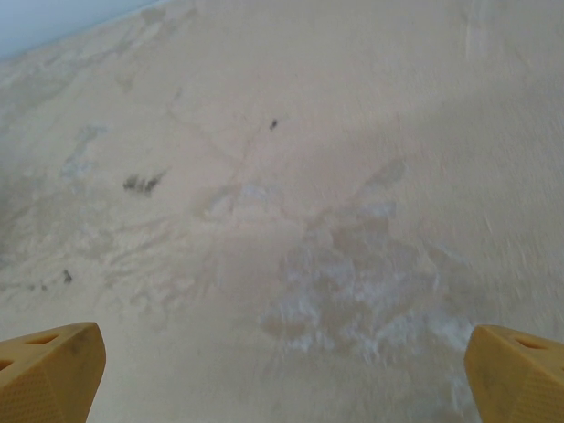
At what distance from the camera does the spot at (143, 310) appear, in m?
The spot at (143, 310) sits about 0.193 m away.
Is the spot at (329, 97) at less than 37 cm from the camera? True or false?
True
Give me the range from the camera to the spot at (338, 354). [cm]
I'd say 15.5 cm.
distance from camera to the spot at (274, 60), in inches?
It's roughly 11.1 in from the lens.
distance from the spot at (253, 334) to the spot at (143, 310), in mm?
They're about 66 mm apart.
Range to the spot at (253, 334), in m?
I'd estimate 0.169 m.
